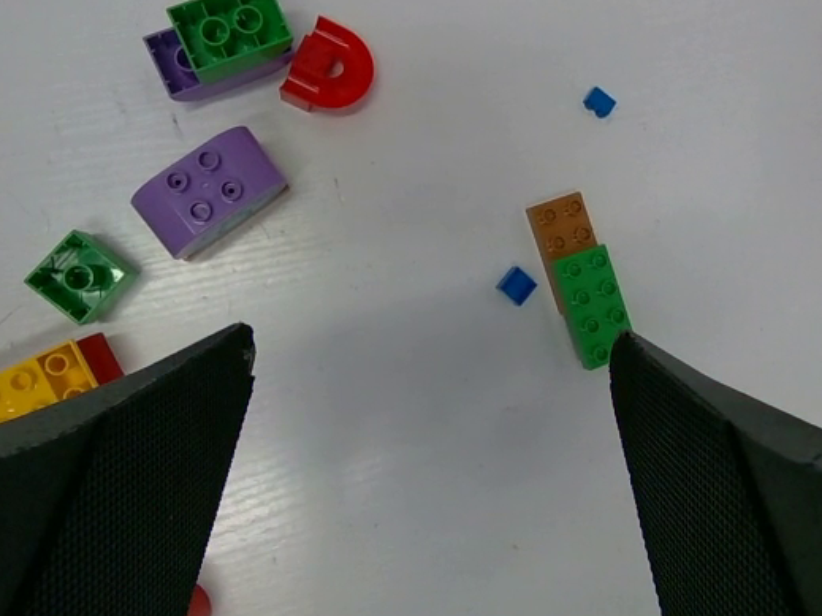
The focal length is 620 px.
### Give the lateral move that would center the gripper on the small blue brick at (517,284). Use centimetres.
Right by 3.9 centimeters

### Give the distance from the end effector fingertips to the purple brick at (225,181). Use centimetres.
16.1 centimeters

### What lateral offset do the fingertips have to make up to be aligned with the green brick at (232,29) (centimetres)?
Left by 10.0 centimeters

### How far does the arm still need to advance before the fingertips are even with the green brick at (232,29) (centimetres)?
18.4 centimeters

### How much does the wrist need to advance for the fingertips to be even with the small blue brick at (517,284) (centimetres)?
13.0 centimeters

